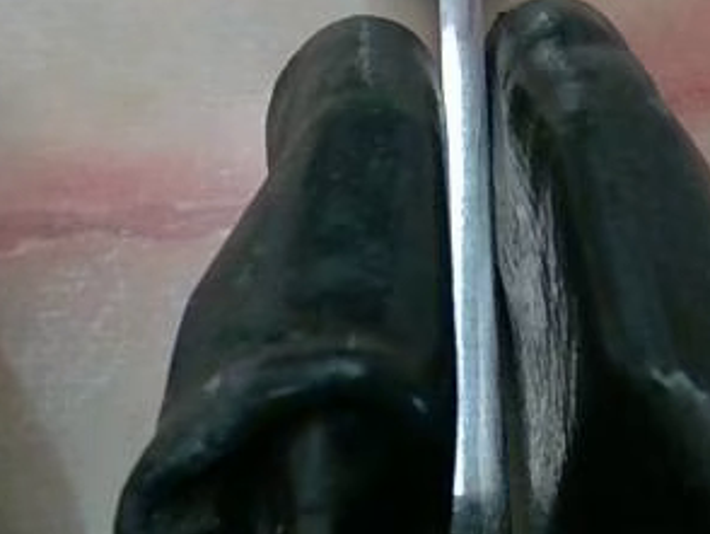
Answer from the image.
(1) between the spot at [47, 105] and the spot at [682, 184] which is further from camera
Solution: spot at [47, 105]
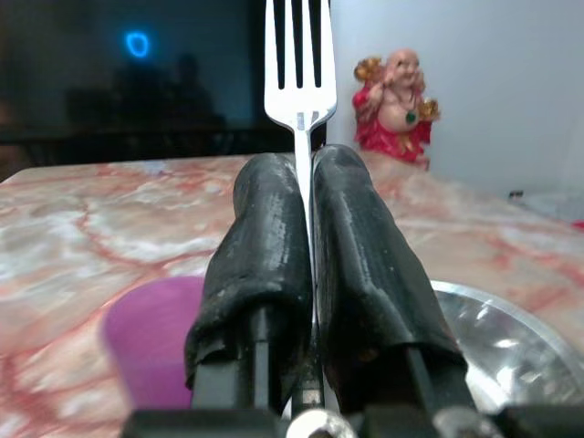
(2) between the bowl seen at [498, 334] and the fork seen at [301, 102] which is further from camera
Solution: bowl
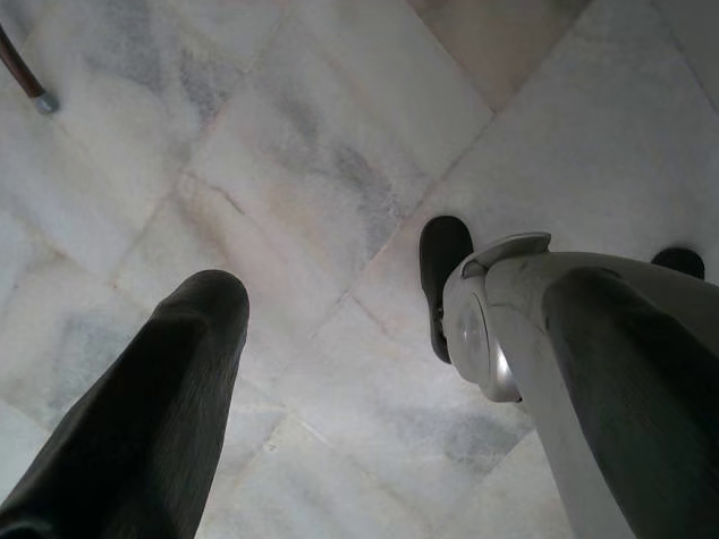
(3) between the spot at [696, 153] and the spot at [628, 413] which is further from camera
Solution: spot at [696, 153]
